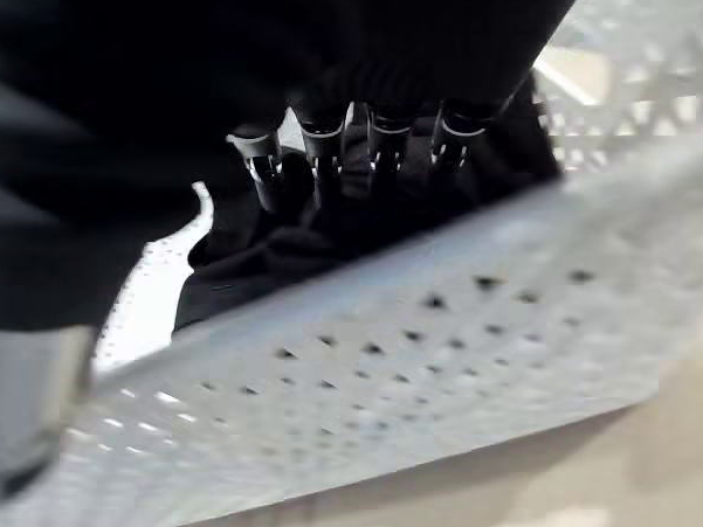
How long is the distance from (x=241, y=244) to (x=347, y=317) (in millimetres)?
118

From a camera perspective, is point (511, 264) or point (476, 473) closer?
point (511, 264)

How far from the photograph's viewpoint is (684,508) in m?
0.116

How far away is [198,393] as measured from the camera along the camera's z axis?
108 millimetres

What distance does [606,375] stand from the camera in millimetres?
124

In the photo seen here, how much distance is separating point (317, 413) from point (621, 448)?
120 millimetres

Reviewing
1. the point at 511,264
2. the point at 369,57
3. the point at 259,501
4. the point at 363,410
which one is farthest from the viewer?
the point at 259,501

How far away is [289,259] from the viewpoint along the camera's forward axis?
154mm

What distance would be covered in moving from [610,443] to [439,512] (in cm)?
7.6

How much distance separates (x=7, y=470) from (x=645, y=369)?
0.227 metres

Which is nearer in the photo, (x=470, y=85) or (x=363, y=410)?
(x=470, y=85)

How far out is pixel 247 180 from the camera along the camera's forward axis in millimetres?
199

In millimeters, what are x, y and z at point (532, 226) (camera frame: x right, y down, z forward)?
(42, -9, 82)

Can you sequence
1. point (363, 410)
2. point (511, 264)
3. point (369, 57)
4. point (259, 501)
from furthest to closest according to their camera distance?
1. point (259, 501)
2. point (363, 410)
3. point (511, 264)
4. point (369, 57)

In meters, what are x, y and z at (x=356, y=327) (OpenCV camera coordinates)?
(0.001, 0.018, 0.097)

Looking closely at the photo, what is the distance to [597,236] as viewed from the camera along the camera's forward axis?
8.6 cm

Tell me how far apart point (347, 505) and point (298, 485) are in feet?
0.105

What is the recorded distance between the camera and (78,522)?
0.496 feet

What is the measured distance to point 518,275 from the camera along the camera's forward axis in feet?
0.298

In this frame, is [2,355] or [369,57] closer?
[369,57]

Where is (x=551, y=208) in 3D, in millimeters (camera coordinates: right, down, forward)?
(45, -12, 81)

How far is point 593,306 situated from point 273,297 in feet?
0.367

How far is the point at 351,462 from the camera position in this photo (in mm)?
145
